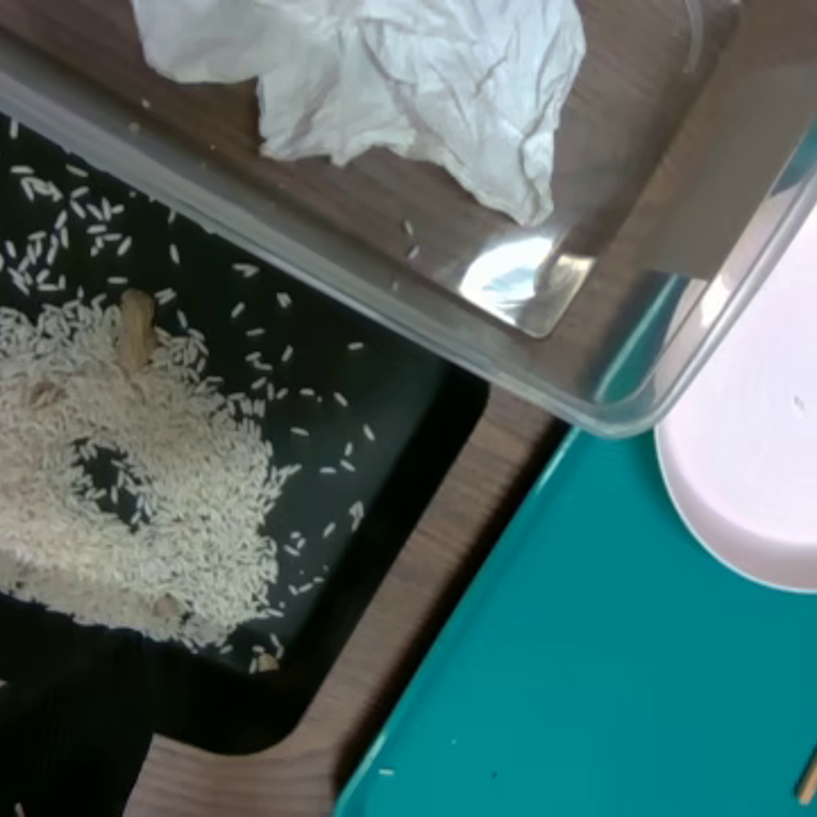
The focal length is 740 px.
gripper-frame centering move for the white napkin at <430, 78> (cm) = 3 to the left / 6 up
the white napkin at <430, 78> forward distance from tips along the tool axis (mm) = 217
